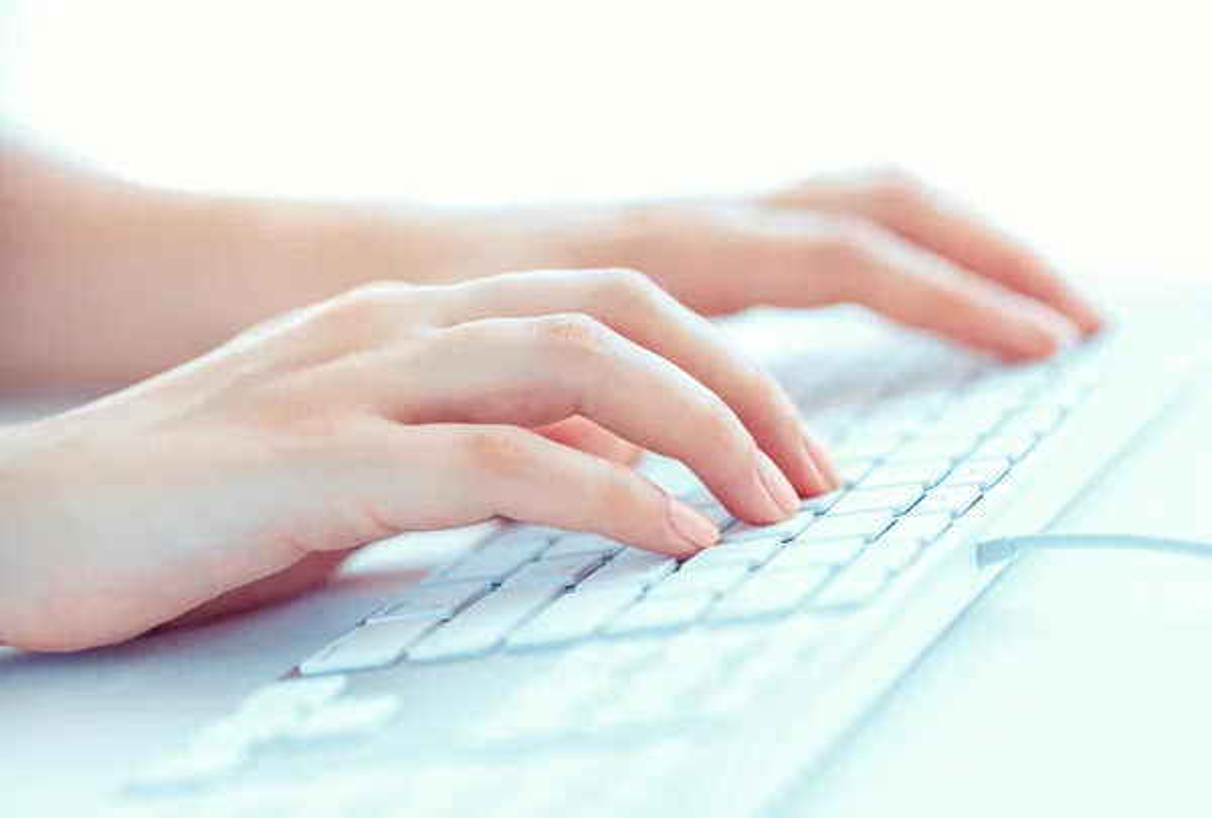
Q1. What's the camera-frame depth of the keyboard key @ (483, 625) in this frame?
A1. 484 mm

